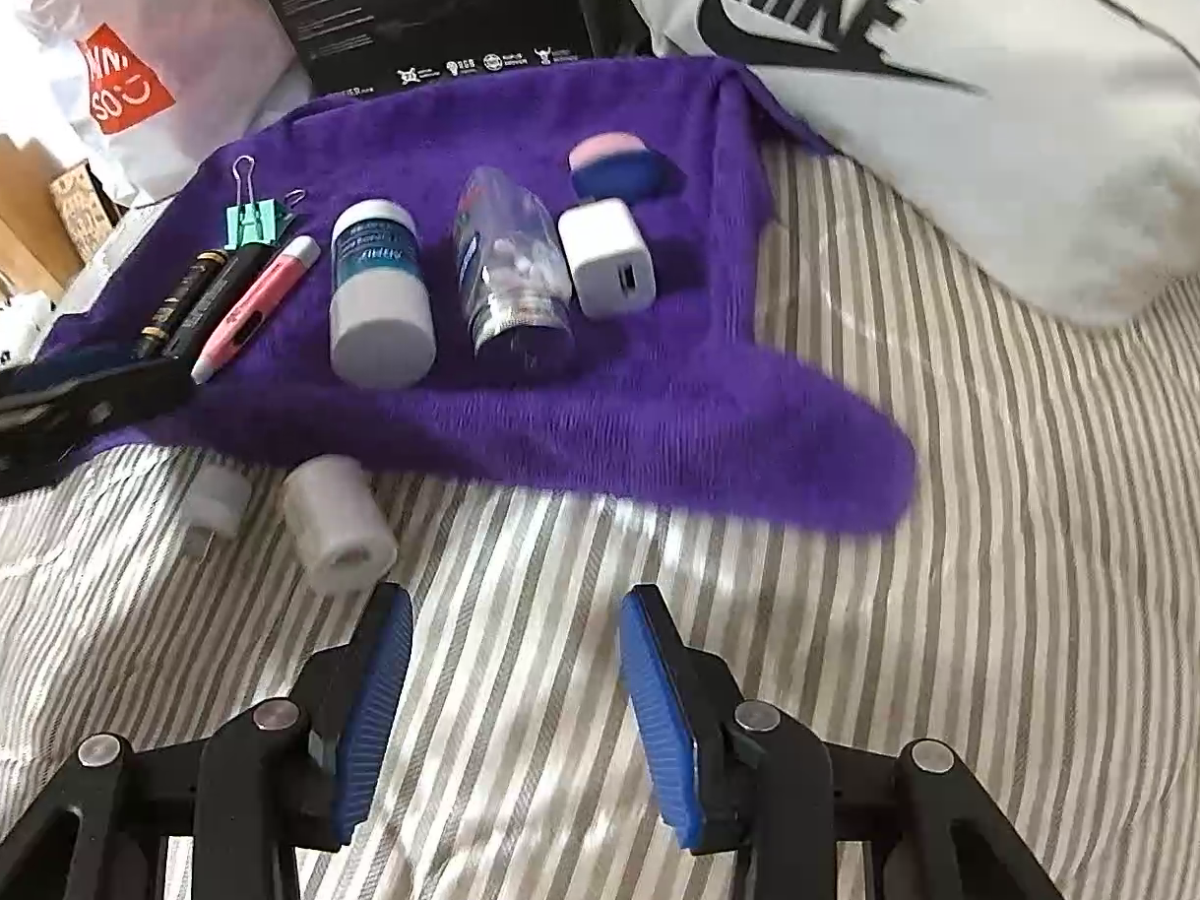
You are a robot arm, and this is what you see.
Does a 1 centimeter opening suffice to grasp the white charger plug at (603,245) across its width?
Answer: No
Straight-line distance, the white charger plug at (603,245) to the towel at (675,410)? A rough figure will do.
Answer: 7 centimeters
distance from camera to the towel? A rough figure will do.
Answer: 14 centimeters
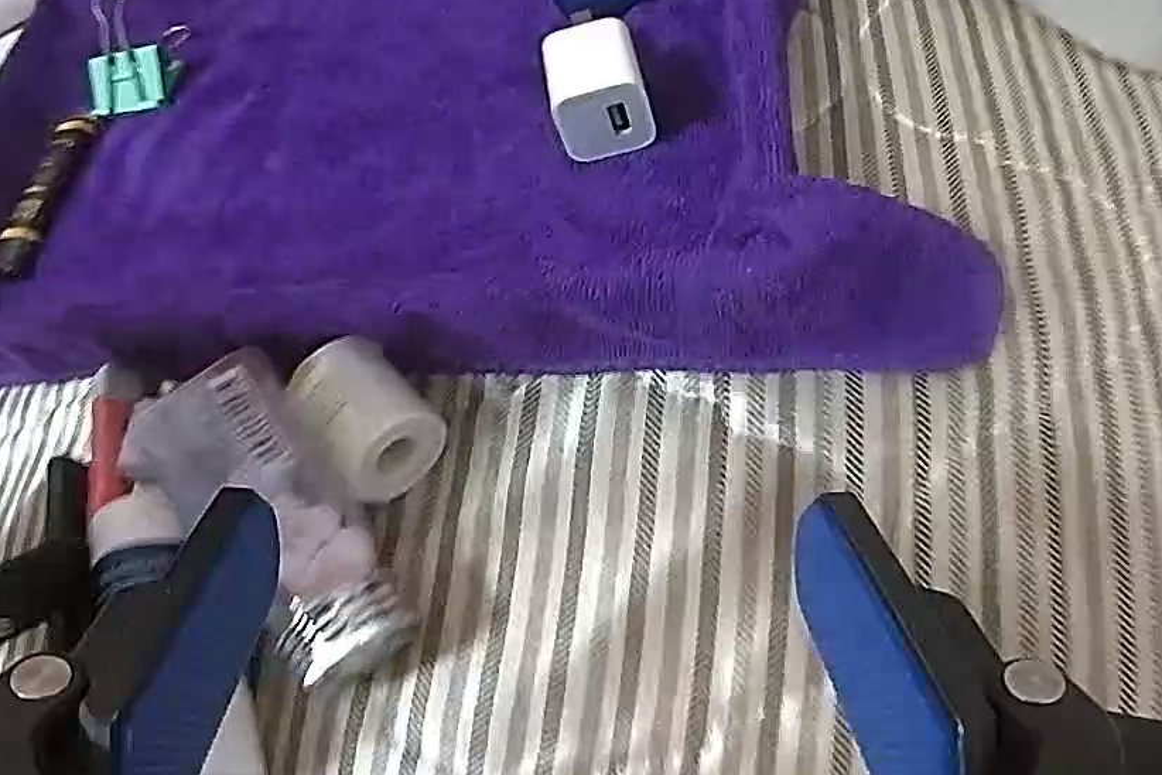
Straight-line distance, the white charger plug at (601,109) to the towel at (349,167)? A rough figure will do.
Answer: 9 centimeters
distance from camera to the white charger plug? A rough figure will do.
Answer: 23 centimeters
